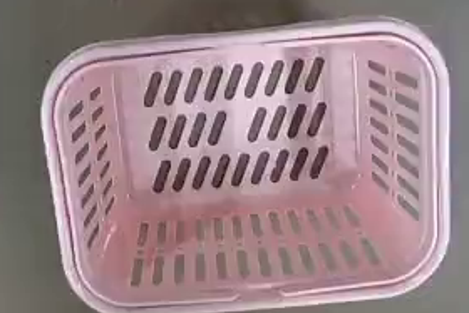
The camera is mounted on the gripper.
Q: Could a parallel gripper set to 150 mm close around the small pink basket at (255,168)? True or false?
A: false
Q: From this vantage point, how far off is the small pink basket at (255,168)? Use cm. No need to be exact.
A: 61 cm
